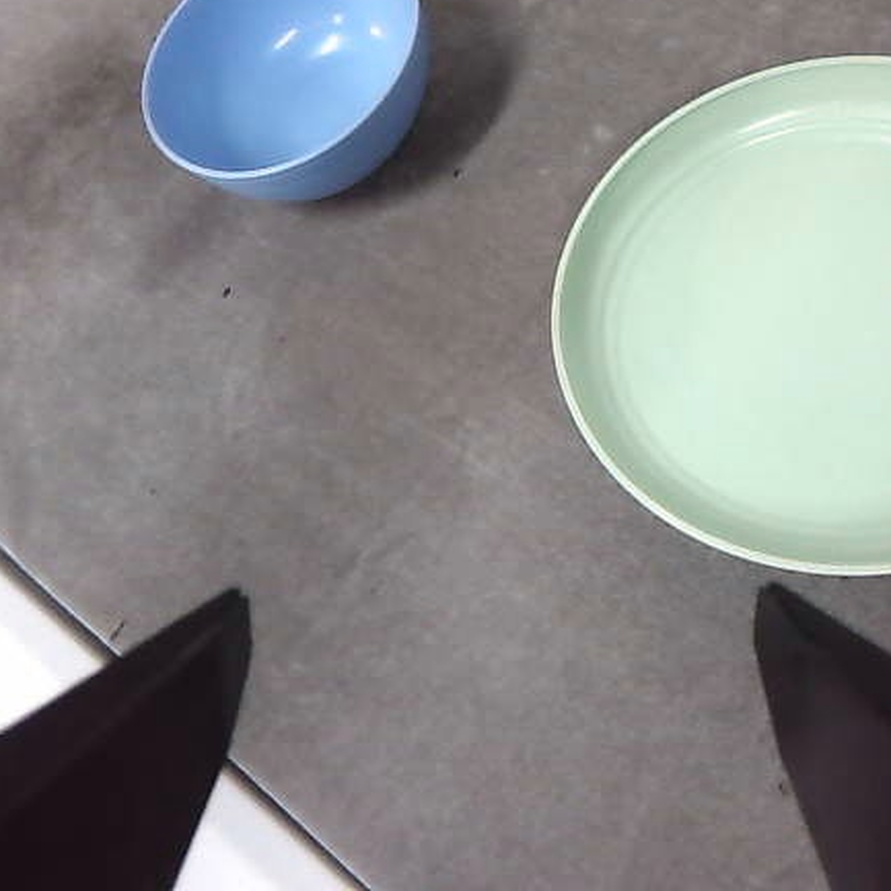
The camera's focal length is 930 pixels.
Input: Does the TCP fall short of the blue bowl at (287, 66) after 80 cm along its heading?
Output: no
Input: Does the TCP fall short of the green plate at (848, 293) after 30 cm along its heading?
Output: no
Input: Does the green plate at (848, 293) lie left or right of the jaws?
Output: right
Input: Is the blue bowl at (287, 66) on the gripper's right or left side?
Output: left
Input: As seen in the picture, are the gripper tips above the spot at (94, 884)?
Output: yes
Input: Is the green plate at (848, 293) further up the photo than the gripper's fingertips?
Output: yes
